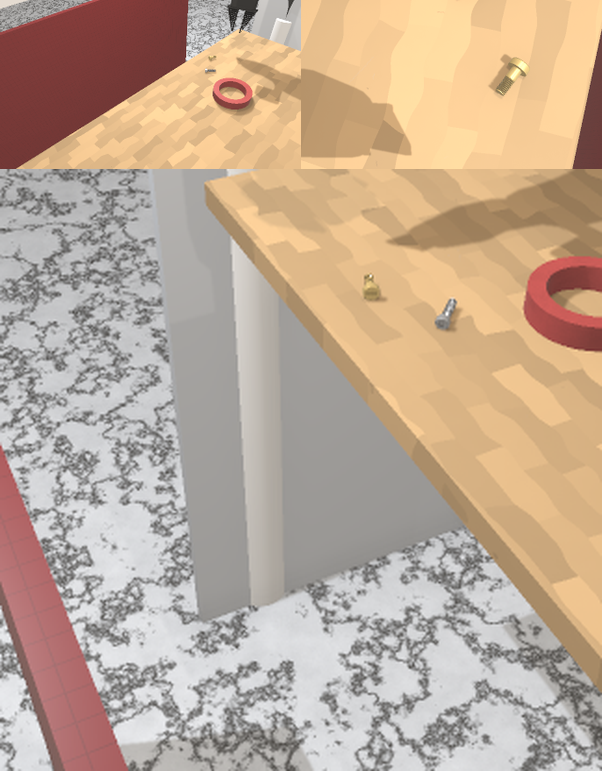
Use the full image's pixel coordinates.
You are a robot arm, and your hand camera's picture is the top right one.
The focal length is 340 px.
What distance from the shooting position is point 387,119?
238 millimetres

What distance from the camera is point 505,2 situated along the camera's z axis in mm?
252

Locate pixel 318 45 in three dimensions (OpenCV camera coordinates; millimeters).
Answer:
(-97, -28, 249)

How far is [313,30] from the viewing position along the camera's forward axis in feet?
0.825

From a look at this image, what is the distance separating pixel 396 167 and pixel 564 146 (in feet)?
0.388

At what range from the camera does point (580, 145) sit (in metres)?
1.070

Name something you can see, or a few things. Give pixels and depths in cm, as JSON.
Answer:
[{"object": "bolt", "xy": [513, 75], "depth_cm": 23.0}]

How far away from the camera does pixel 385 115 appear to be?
23.8cm

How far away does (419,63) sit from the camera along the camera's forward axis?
9.64 inches

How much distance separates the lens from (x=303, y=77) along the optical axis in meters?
0.245

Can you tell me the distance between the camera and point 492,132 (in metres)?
0.234

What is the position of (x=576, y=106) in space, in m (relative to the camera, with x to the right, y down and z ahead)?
(0.089, 0.016, 0.237)
